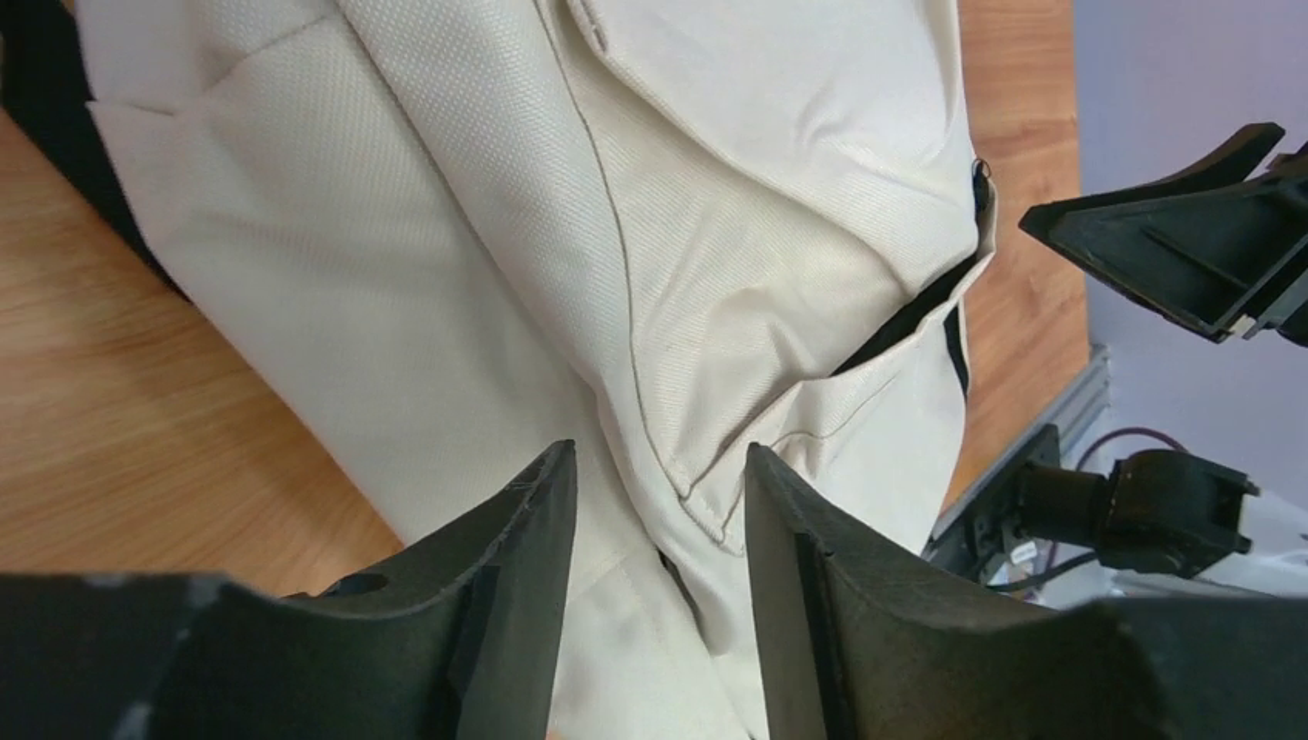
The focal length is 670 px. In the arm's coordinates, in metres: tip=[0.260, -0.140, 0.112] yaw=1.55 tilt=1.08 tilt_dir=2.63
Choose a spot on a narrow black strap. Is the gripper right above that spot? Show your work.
Narrow black strap: at (42, 77)
Where the gripper would land: (607, 446)
Error right in the image ≈ -0.106 m
Error up in the image ≈ 0.086 m
Image right, in the arm's axes = (cos(yaw), sin(yaw)) = (cos(1.55), sin(1.55)) = (0.021, 1.000)
Image up, in the arm's axes = (-sin(yaw), cos(yaw)) = (-1.000, 0.021)
Move = error right × image right + error up × image up = -0.106 × (0.021, 1.000) + 0.086 × (-1.000, 0.021) = (-0.088, -0.104) m
Goal = tip + move = (0.260, -0.140) + (-0.088, -0.104) = (0.172, -0.244) m
Length of the move = √((-0.088)² + (-0.104)²) = 0.136 m
Lined up (within 0.02 m)? 0.136 ≥ 0.02, so no
